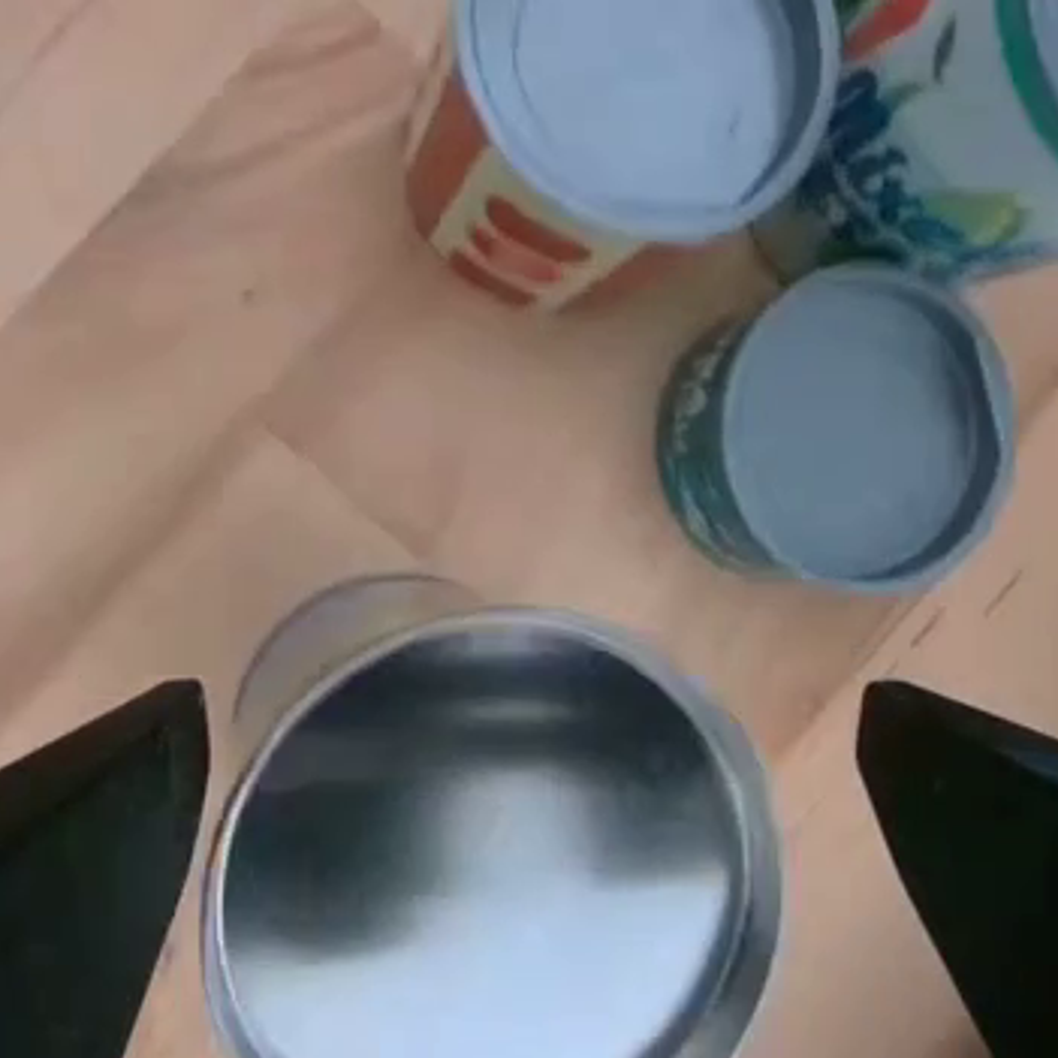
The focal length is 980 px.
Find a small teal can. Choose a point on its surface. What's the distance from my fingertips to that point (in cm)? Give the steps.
Where the fingertips would meet: at (551, 714), depth ≈ 10.9 cm
Small teal can: at (836, 405), depth ≈ 18.9 cm
Forward = object depth − fingertip depth = 18.9 − 10.9 = 8.0 cm
Right of the fingertips ≈ 6.3 cm
Down from the fingertips ≈ -4.6 cm
Straight-line distance = √(forward² + right² + down²) = √(8.0² + 6.3² + (-4.6)²) = 11.2 cm
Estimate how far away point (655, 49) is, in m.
0.152
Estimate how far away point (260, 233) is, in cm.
19.4
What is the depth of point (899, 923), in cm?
22.8
